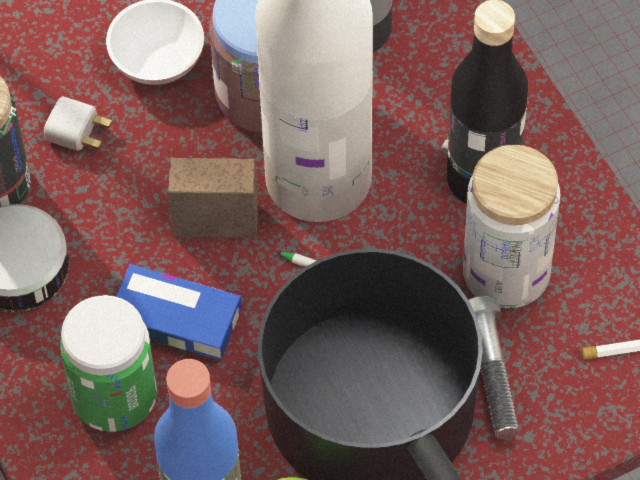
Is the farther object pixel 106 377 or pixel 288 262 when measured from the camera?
pixel 288 262

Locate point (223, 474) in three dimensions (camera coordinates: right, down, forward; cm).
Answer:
(-7.0, 17.0, 194.5)

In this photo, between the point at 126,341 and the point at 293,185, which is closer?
the point at 126,341

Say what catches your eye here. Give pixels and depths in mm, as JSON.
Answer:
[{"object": "plug", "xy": [73, 124], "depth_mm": 2213}, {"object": "box", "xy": [182, 311], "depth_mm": 2126}]

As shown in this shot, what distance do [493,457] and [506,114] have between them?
0.27 metres

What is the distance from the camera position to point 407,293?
2.11 meters

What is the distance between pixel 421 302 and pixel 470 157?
0.12m

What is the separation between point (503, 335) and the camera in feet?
7.00

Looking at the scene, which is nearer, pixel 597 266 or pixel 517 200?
pixel 517 200

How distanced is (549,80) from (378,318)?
0.891ft

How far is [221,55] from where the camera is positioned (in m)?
2.15

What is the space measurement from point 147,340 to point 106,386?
0.154ft

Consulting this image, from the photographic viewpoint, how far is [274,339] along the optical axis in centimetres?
208.3

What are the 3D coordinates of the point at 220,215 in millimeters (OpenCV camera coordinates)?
(-80, -20, 2152)

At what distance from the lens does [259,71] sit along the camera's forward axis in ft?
6.75

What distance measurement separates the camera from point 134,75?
222.8cm

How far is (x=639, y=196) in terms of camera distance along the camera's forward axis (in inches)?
124.16

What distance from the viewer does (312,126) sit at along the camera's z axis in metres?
2.06
